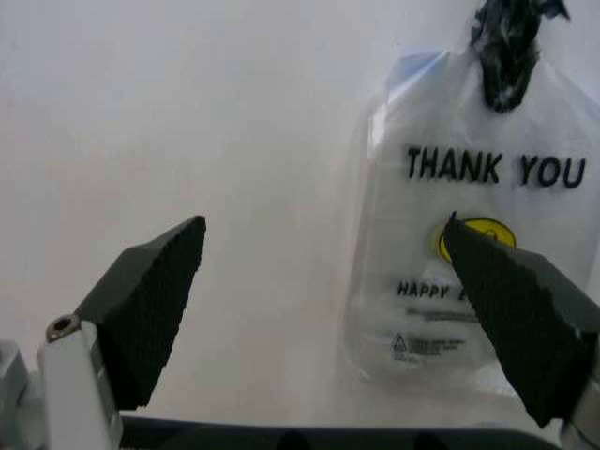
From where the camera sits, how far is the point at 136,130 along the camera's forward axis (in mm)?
401

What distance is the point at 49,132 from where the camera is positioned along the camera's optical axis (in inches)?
15.62

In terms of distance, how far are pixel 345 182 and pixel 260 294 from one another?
0.596ft

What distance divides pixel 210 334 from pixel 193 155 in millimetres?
212

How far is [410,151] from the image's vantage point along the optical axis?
39.7 cm

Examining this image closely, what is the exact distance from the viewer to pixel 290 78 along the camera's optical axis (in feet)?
1.294

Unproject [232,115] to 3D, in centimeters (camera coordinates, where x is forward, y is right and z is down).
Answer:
(40.3, -8.8, -10.9)

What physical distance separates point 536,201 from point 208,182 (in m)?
0.449

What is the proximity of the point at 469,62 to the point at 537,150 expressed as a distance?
13.1 cm

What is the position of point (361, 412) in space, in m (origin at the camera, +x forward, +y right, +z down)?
(0.531, 0.109, 0.245)

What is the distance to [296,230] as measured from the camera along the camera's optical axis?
44.6cm

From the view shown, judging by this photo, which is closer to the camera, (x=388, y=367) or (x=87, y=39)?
(x=87, y=39)

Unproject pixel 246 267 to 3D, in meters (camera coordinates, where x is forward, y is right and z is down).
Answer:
(0.457, -0.080, 0.047)

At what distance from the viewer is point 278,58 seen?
0.388m

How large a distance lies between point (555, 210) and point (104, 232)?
0.629 meters

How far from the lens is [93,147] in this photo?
40.4cm

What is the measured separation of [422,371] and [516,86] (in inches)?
12.29

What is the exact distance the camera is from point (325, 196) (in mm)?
435

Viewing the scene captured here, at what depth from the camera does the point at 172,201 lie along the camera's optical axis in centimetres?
42.7
